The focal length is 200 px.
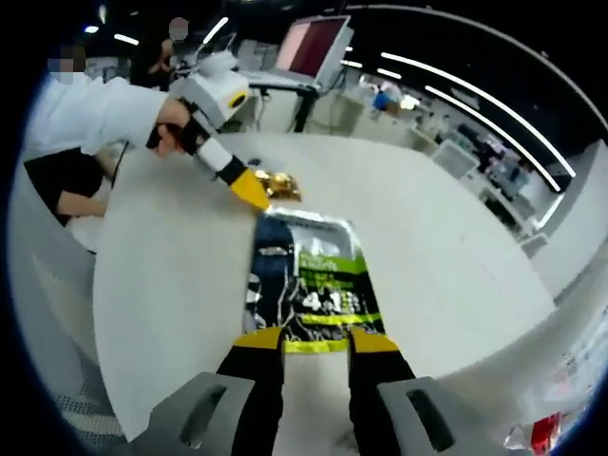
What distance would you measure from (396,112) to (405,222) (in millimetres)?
2780

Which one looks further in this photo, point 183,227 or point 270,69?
point 270,69

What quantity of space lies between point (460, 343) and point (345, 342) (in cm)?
15.8

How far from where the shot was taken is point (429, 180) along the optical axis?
554mm

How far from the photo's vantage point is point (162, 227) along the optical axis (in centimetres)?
17.0

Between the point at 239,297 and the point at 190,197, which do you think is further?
the point at 190,197

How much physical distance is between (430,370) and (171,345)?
0.229 meters

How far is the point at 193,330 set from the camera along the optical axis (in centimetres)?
11.9

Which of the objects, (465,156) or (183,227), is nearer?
(183,227)

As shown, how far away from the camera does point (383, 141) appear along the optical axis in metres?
2.384

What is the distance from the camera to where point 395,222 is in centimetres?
30.1

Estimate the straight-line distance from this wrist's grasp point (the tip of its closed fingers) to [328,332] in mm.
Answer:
31

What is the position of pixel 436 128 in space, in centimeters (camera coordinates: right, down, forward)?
(252.7, -227.7, 322.3)

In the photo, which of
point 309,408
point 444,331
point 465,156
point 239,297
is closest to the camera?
point 309,408

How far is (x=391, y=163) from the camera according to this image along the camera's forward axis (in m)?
0.525

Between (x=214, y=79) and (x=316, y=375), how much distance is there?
290 millimetres

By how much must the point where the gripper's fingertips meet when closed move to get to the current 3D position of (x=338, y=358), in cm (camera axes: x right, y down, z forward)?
(0.6, 4.0, 0.9)

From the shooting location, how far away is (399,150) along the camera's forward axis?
70.7 cm

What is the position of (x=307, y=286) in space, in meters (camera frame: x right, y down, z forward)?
(-0.008, 0.044, 0.175)

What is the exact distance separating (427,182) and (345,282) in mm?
495

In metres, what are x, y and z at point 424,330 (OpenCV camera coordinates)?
(0.115, 0.099, 0.175)

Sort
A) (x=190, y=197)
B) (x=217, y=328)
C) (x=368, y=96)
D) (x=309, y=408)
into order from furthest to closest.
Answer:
(x=368, y=96) → (x=190, y=197) → (x=217, y=328) → (x=309, y=408)

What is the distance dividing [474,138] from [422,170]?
4.060 meters

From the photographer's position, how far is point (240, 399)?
45 mm

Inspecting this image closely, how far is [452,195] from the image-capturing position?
55.1 cm

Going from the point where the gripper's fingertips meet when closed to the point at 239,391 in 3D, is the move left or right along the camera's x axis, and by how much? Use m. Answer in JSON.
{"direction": "left", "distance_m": 0.037}

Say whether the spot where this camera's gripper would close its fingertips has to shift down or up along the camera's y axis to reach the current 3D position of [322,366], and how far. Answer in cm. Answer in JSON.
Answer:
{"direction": "down", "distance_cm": 4.3}
